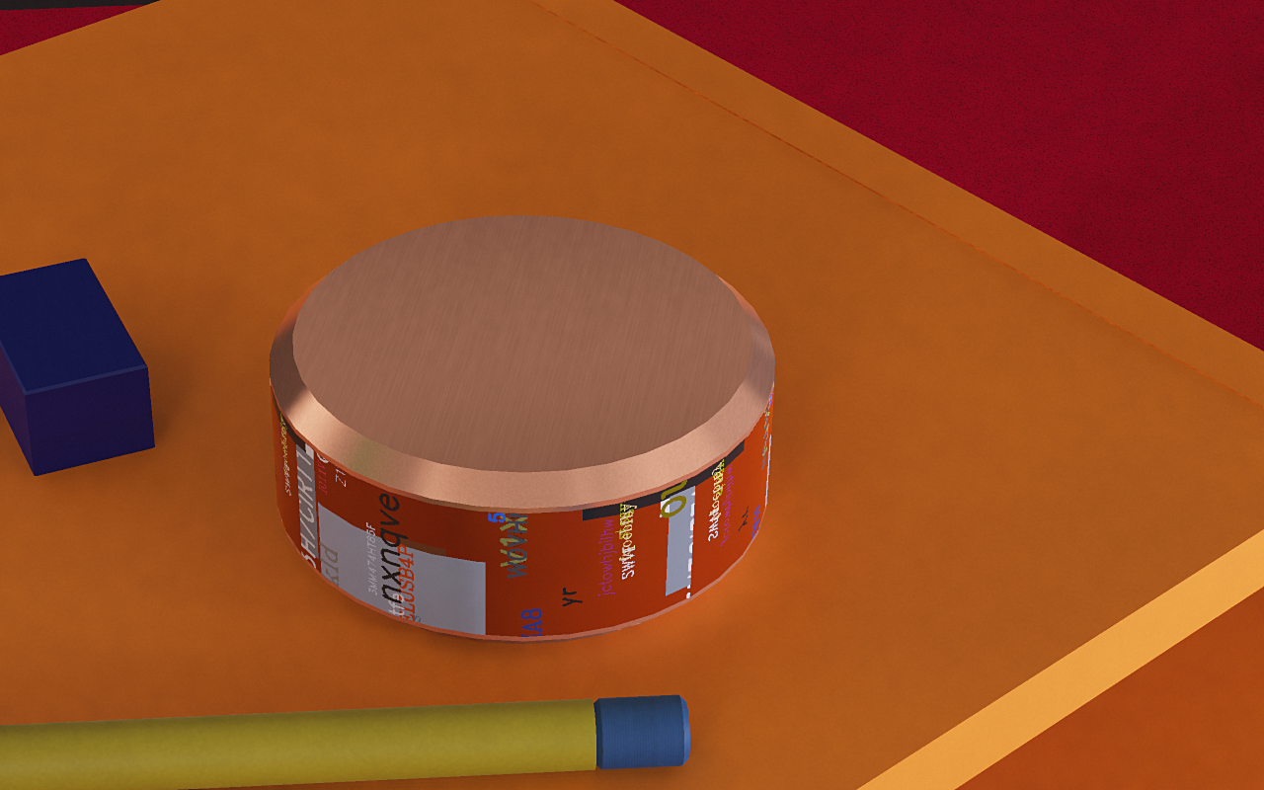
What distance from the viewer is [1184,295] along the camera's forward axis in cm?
255.2

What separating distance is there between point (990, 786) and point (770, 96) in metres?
0.161

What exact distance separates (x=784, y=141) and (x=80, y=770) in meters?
0.236

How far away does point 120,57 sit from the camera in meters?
0.618

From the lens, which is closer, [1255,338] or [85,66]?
[85,66]

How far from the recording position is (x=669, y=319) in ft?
1.558

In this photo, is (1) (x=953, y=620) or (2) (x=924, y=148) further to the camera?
(2) (x=924, y=148)

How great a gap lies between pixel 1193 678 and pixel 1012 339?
8.2 cm

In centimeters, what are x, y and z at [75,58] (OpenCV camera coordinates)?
(-12.2, -7.4, 61.7)

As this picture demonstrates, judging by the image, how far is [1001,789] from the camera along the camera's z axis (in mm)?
622

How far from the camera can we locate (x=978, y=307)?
0.545 m

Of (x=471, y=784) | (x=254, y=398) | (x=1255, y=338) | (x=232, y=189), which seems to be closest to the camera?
(x=471, y=784)

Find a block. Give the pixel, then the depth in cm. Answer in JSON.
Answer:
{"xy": [69, 370], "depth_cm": 48.7}

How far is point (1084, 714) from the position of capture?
59.1 cm

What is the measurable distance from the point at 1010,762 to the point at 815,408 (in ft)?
0.448

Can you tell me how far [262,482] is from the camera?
1.616 feet

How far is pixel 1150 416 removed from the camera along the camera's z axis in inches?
20.32

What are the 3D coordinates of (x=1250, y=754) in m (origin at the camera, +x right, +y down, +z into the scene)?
(0.123, 0.071, 0.557)
